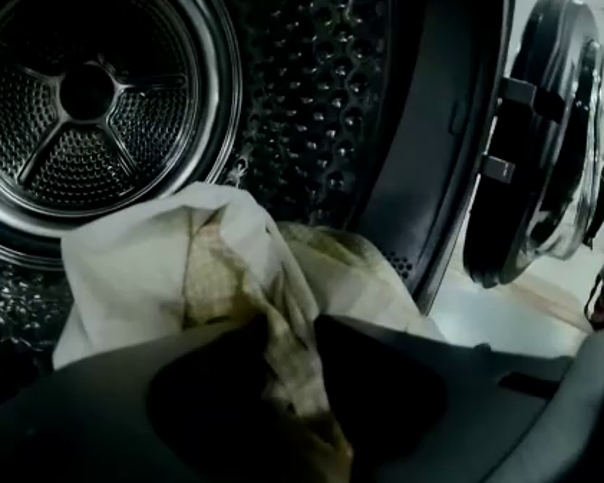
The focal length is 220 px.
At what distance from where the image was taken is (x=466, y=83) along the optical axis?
11.7 cm

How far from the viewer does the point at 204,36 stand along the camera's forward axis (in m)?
0.273

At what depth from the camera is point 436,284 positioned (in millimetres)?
195

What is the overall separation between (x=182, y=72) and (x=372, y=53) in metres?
0.346

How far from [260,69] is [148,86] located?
8.47 inches

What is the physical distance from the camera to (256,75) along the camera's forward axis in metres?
0.349

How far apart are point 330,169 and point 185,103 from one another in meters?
0.321

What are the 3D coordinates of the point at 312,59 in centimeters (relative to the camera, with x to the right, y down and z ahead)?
(1.9, -28.9, 27.3)

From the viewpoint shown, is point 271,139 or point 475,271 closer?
point 475,271

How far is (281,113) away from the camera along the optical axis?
35.6 centimetres

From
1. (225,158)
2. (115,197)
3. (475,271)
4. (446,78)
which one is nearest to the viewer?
(446,78)

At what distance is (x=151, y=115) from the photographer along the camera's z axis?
303 millimetres

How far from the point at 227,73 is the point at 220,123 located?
106 mm

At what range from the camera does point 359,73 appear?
0.816ft

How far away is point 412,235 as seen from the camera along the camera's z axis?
0.584 feet

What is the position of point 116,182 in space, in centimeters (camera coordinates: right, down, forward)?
(-34.1, -9.9, 31.1)

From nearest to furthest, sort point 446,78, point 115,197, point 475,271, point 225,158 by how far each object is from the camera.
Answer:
point 446,78 → point 475,271 → point 115,197 → point 225,158

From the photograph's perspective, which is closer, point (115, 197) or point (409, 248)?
point (409, 248)

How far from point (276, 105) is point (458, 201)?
13.73 inches

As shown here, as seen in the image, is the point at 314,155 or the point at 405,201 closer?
the point at 405,201

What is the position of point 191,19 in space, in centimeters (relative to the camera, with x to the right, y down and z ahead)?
(-19.8, -39.5, 23.9)

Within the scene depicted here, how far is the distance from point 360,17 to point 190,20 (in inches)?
12.06

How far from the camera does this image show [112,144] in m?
0.273
